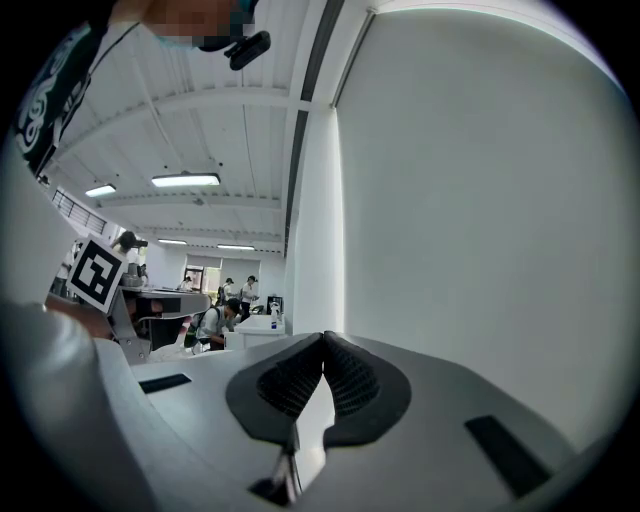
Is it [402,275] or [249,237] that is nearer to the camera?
[402,275]

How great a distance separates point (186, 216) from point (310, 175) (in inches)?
172.24

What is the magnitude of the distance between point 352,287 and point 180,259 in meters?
6.627

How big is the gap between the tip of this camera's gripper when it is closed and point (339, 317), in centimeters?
52.3

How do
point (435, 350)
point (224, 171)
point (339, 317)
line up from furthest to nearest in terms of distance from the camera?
point (224, 171), point (339, 317), point (435, 350)

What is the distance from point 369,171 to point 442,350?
54.6 cm

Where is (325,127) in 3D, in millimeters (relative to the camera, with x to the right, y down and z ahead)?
(37, -944, 907)

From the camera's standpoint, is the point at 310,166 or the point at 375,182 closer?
the point at 375,182

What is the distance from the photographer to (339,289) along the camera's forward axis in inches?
24.14

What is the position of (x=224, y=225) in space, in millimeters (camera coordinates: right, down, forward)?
(-2760, -888, 3878)

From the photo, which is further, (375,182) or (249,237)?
(249,237)

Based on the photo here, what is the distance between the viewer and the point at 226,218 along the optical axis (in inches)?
137.93

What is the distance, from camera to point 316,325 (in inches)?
22.32

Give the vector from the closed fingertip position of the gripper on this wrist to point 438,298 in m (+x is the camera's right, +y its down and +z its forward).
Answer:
(0.214, 0.021, 0.113)

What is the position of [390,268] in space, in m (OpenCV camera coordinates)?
(0.176, 0.031, 0.357)

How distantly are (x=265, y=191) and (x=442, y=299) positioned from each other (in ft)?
10.022

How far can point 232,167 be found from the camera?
6.697 ft

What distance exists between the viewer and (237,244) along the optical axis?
14.970 ft

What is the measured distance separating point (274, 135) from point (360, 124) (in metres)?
1.634

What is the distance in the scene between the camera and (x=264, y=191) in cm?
266.5

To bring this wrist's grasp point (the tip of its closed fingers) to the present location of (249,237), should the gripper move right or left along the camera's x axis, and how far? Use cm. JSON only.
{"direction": "left", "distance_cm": 216.6}

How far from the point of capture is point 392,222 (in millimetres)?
362

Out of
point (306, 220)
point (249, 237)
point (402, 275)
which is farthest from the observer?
point (249, 237)

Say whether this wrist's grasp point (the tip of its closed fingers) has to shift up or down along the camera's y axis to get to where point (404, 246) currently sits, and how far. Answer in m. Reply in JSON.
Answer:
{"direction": "up", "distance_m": 0.075}

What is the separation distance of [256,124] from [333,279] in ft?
6.882

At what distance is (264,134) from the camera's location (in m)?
1.585

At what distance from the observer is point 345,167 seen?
702mm
